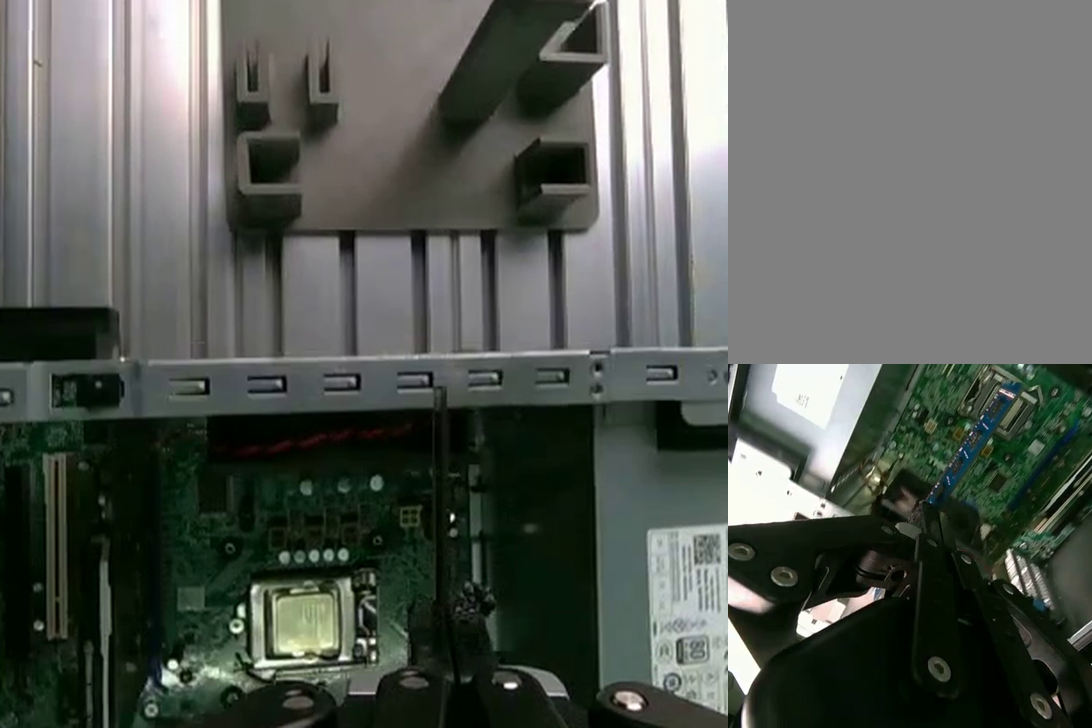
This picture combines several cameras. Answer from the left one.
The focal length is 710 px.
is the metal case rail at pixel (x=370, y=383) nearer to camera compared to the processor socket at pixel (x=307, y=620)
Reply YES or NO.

YES

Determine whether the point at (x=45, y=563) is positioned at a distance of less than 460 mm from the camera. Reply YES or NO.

YES

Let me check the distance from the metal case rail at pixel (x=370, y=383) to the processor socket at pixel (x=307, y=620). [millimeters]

194 mm

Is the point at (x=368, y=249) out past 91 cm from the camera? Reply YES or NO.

NO

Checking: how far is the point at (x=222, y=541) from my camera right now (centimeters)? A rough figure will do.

36 cm

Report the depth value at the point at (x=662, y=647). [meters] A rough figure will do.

0.24 m

